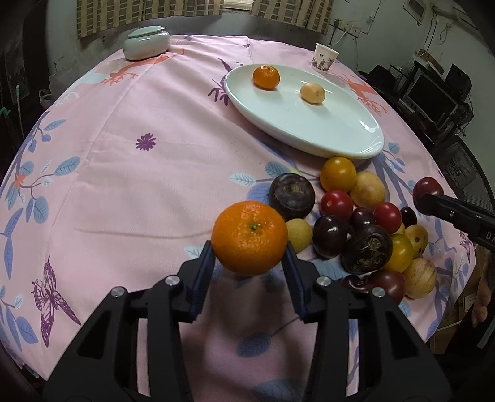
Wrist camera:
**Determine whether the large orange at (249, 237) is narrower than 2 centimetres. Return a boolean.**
False

